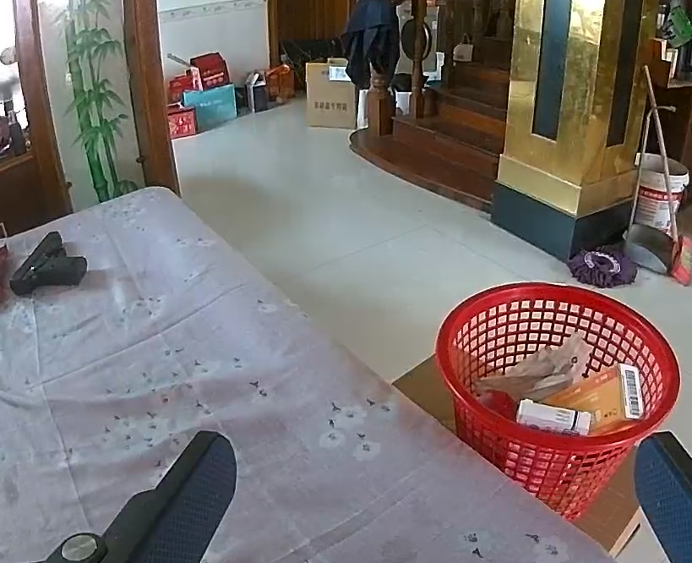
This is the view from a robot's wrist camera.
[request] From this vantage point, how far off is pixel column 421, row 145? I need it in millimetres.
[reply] 2968 mm
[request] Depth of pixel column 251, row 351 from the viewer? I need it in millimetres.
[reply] 481 mm
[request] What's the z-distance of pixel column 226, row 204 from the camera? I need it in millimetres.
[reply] 2732 mm
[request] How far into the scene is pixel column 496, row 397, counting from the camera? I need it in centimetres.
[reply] 40.6 cm
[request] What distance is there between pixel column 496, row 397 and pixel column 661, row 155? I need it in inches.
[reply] 80.7 in
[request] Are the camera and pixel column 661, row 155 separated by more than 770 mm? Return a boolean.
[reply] True
